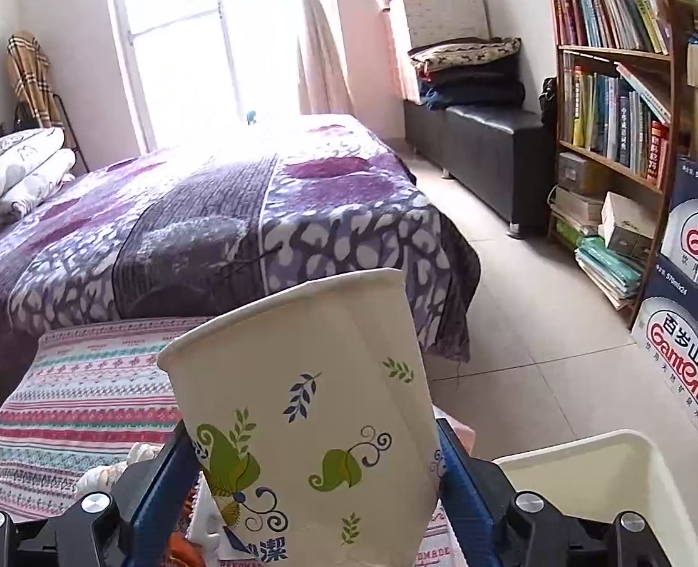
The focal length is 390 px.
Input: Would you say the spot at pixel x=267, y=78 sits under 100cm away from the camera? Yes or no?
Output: No.
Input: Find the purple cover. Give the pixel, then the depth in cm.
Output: x=189, y=233, 58.8cm
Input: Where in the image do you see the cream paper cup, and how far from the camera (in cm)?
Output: x=308, y=440, 8.5cm
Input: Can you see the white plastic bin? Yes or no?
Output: Yes.
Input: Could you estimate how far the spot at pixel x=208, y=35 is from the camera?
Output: Around 204.1cm.
